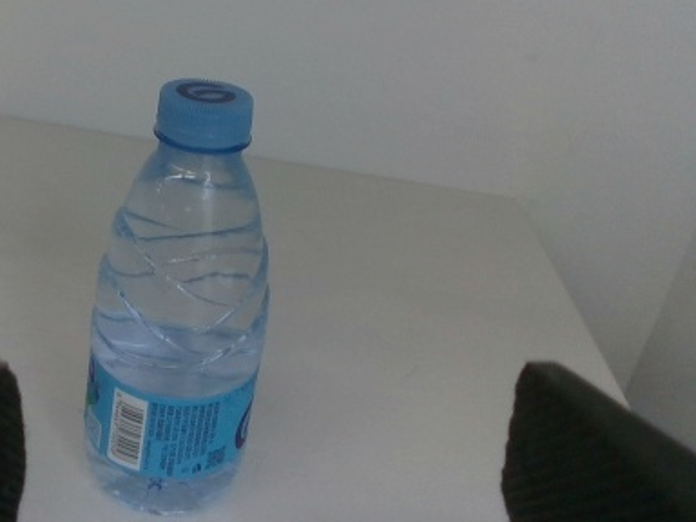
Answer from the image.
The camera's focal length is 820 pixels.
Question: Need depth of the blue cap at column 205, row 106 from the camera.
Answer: About 26.5cm from the camera.

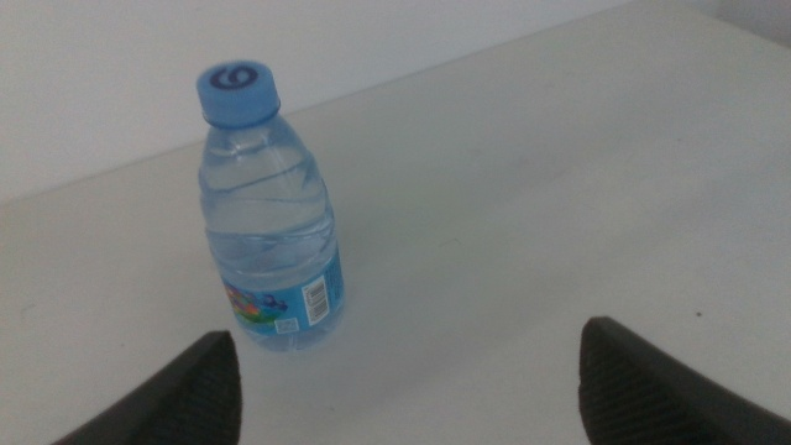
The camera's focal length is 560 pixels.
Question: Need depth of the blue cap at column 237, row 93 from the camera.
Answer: About 22.4cm from the camera.

